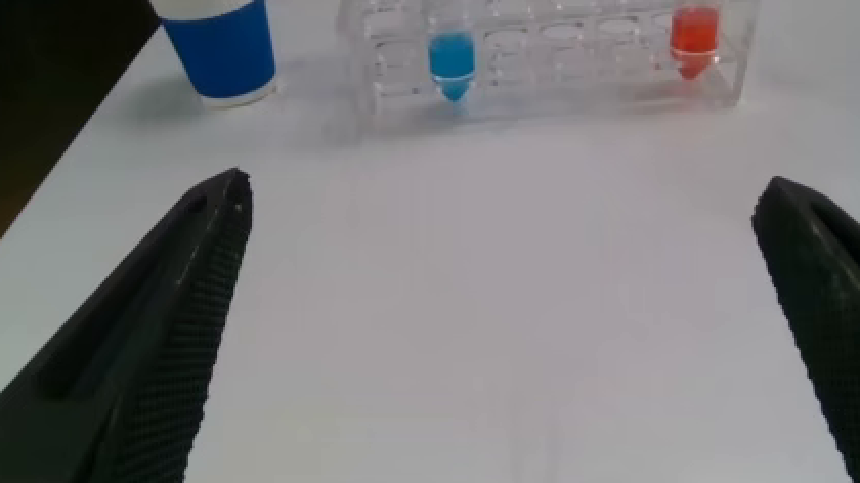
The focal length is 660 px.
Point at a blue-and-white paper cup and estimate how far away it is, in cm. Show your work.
Location: (236, 50)
Edge pixels: (168, 32), (267, 18)
Size in the image = √((267 - 168)² + (32 - 18)²) = 100 px
Physical size ≈ 6.4 cm
Depth = focal length · physical size / size in the image = 660 · 6.4 / 100 = 42.2 cm
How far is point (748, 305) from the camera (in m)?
0.286
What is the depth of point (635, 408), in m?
0.253
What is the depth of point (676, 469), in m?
0.234
